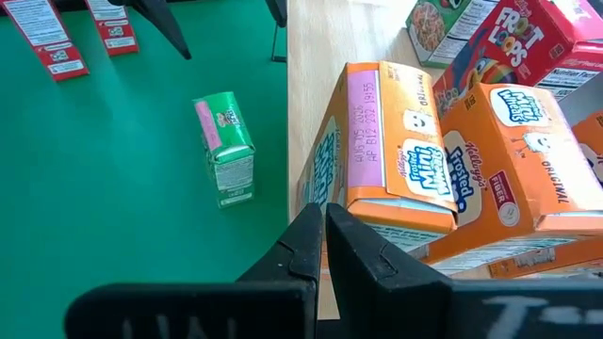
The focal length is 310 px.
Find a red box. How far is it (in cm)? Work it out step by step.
Location: (61, 67)
Endpoints: (31, 46), (62, 23)
Span in pixels = sqrt((62 - 31)^2 + (46 - 23)^2) = 39 px
Actual span: about 4.6 cm
Depth = focal length * actual span / span in pixels = 310 * 4.6 / 39 = 36.6 cm
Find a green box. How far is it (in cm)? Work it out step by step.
Location: (227, 139)
Endpoints: (206, 153), (252, 143)
Span in pixels = sqrt((252 - 206)^2 + (153 - 143)^2) = 47 px
Actual span: about 4.2 cm
Depth = focal length * actual span / span in pixels = 310 * 4.2 / 47 = 27.7 cm
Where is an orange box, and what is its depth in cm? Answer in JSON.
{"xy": [529, 192], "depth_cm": 11.5}
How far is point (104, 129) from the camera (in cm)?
38.9
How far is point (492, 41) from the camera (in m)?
0.231
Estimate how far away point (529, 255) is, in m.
0.195
